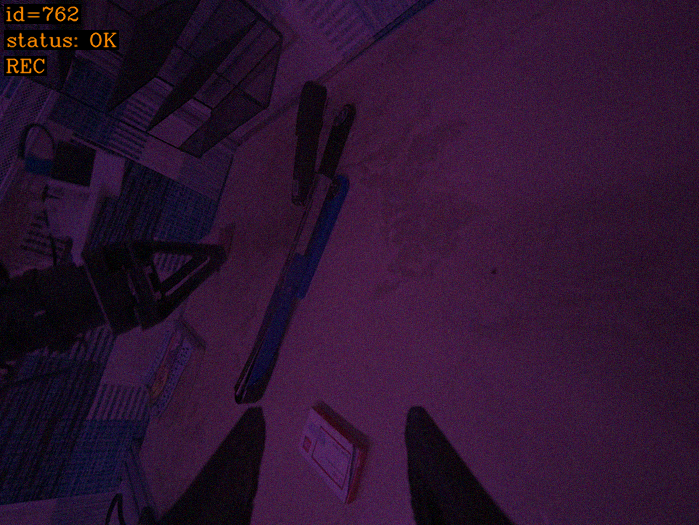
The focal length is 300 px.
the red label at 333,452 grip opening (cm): 7
